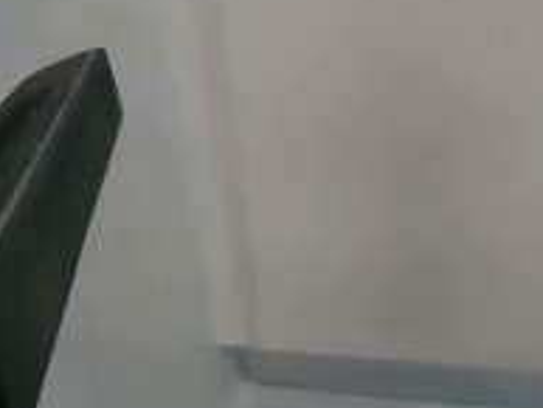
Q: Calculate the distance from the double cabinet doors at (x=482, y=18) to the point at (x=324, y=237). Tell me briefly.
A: 24.1 centimetres or so.
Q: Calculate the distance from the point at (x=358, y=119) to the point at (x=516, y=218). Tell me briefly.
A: 15.4 centimetres or so.
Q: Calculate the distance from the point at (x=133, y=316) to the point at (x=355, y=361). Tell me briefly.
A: 26.7 centimetres or so.
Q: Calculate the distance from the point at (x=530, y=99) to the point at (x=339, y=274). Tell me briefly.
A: 23.7 centimetres or so.
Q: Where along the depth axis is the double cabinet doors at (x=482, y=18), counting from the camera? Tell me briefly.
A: About 63.3 centimetres.
